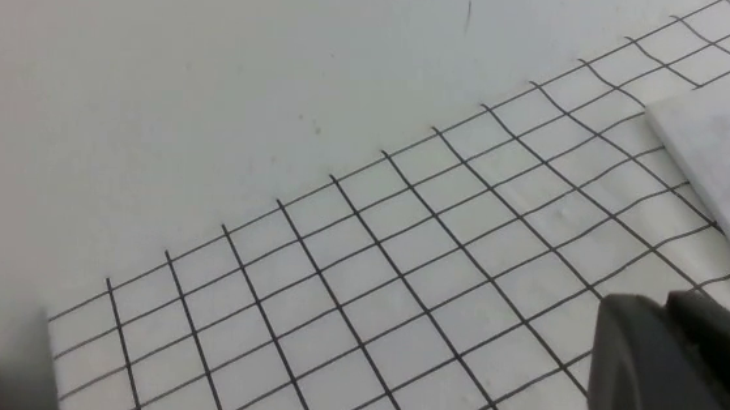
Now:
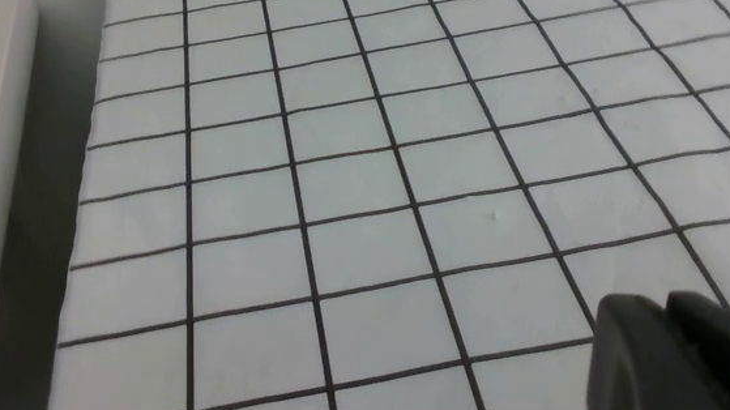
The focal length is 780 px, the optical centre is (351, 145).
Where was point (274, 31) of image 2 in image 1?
[213, 372]
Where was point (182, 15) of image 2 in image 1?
[127, 369]
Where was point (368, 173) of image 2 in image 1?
out of view
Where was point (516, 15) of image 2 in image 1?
[411, 307]
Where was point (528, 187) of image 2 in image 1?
out of view
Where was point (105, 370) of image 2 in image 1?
out of view
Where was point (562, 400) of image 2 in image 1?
out of view
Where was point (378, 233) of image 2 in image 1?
out of view
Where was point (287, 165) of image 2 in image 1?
out of view
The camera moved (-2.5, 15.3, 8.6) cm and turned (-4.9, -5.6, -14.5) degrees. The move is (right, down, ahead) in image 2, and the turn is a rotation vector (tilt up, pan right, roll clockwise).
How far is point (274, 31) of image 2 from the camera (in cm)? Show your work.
Same point in image 1: (213, 372)
Lens distortion: small
With the camera's turn undone = (213, 372) rotated by (4.9, 5.6, 14.5) degrees = (249, 268)
Parallax in y = 268 - 31 = 237 px
Pixels from centre = 268 - 145 = 123 px
Depth = (focal length × move down - pixels from centre × move ahead) / parallax = (780 × 15.3 - 123 × 8.6) / 237 = (11934 - 1057.8) / 237 = 10876.2 / 237 = 45.9 cm
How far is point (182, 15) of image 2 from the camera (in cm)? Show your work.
Same point in image 1: (127, 369)
Lens distortion: small
With the camera's turn undone = (127, 369) rotated by (4.9, 5.6, 14.5) degrees = (172, 244)
Parallax in y = 244 - 15 = 229 px
Pixels from centre = 244 - 145 = 99 px
Depth = (focal length × move down - pixels from centre × move ahead) / parallax = (780 × 15.3 - 99 × 8.6) / 229 = (11934 - 851.4) / 229 = 11082.6 / 229 = 48.4 cm
